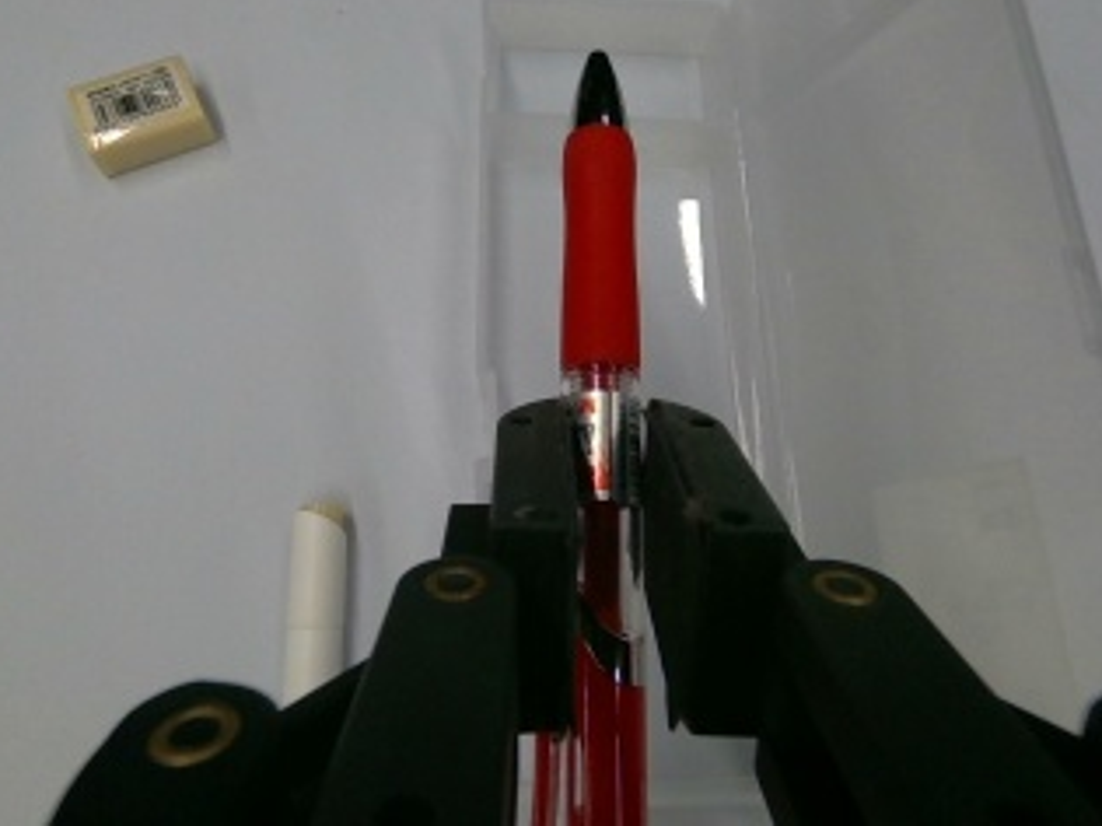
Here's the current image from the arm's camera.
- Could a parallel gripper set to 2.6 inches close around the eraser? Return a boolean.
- true
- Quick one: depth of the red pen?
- 4.3 inches
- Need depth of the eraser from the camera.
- 8.1 inches
